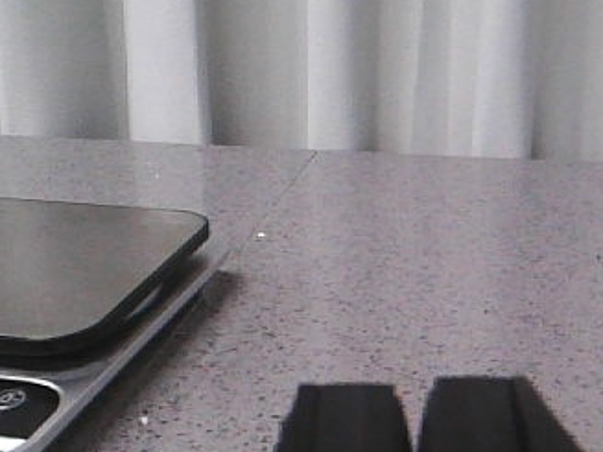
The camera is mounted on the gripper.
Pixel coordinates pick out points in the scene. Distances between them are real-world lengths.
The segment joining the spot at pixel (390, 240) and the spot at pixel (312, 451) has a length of 44 cm.
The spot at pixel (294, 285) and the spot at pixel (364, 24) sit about 32 cm from each other.
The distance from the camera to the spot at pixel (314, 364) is 39 cm.
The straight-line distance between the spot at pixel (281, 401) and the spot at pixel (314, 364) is 3 cm.
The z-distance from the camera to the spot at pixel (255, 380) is 38 cm.
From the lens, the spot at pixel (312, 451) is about 9 cm away.
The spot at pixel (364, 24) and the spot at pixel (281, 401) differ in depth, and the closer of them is the spot at pixel (281, 401).
